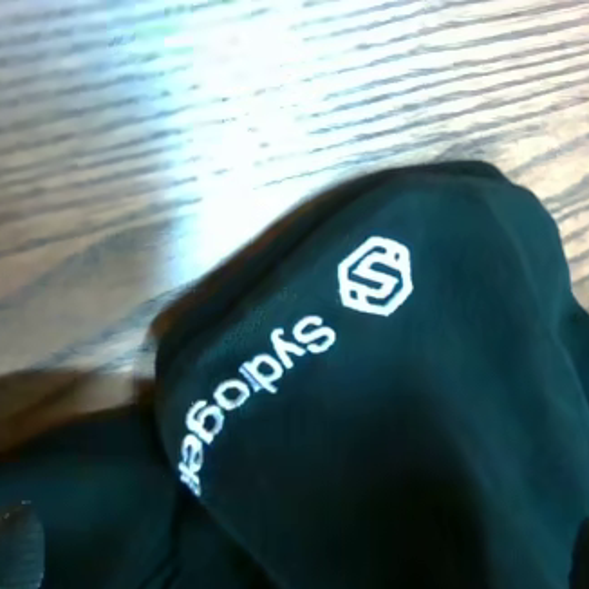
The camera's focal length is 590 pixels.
Where do I need to move, side to side and up and down, to be pointing at the white logo at (373, 273), in cm? Leave out the unit. Count right and up as positive.
Answer:
[+1.5, +2.3]
Where do I need to move, side to side and up and down, to be pointing at the cloth at (311, 588), in cm? Leave out the unit. Positive means right and up.
Answer:
[+0.1, -4.7]
How much more must the gripper move forward for its fingers to be level with the white logo at (373, 273), in cm? Leave out the unit.
Answer:
5.8
6 centimeters forward along the gripper axis — would that still leave it short of the cloth at (311, 588)?
Answer:
No
